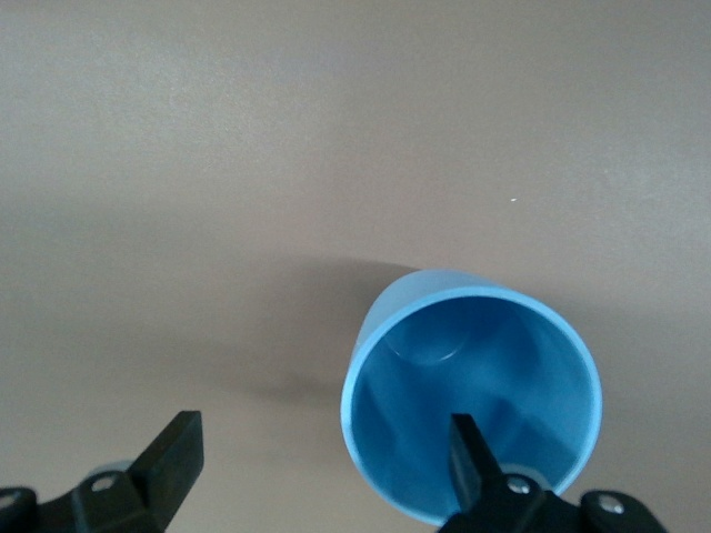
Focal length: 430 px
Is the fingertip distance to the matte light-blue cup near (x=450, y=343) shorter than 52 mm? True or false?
false

